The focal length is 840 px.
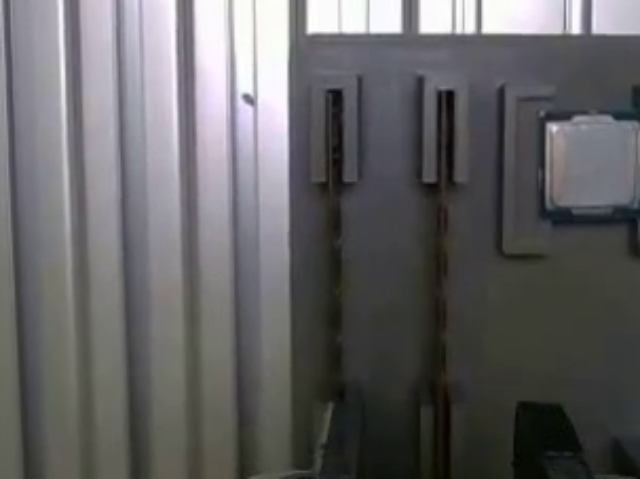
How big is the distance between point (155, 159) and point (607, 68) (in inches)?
6.37

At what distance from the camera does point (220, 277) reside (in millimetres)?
305

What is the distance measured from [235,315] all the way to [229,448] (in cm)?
4.9

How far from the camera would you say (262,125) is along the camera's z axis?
0.971ft

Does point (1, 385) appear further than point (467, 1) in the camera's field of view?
Yes

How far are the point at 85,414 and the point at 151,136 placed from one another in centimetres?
10.5

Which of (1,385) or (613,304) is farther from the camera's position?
(1,385)

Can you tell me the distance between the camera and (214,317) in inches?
12.11

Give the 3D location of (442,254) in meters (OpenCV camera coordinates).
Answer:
(0.043, 0.005, 0.291)

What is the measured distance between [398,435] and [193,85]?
14.5cm

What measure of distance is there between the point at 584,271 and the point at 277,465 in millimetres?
131

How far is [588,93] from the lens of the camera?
279mm

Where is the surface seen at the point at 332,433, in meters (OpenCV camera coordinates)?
(0.002, 0.033, 0.145)

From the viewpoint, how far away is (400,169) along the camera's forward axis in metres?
0.288

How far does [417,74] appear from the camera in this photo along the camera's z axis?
283mm

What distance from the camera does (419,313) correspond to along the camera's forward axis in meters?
0.297

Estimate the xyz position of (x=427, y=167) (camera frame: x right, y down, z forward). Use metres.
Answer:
(0.035, -0.023, 0.269)

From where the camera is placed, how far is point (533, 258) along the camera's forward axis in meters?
0.292

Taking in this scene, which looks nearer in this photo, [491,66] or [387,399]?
[491,66]

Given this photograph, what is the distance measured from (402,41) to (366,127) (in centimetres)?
3.2

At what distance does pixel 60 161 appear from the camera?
30.2 cm
